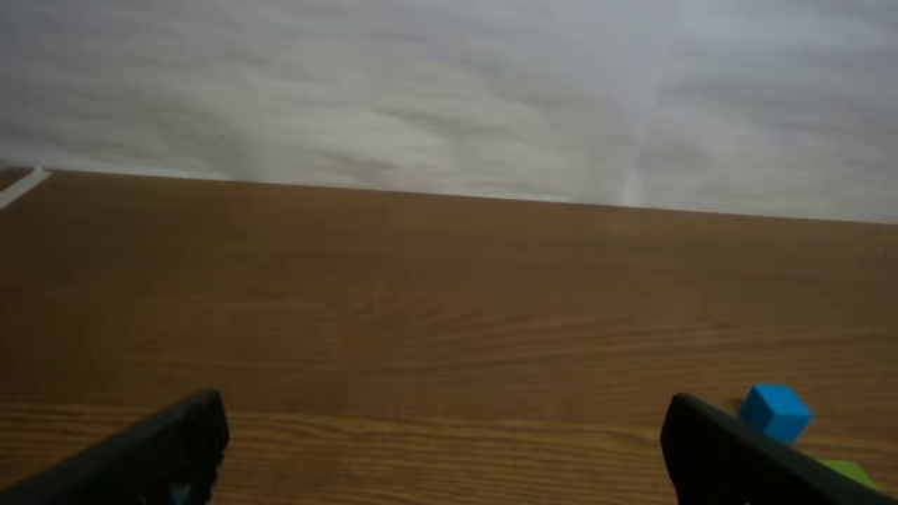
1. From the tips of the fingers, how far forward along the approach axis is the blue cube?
16.6 centimetres
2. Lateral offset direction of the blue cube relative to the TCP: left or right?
right
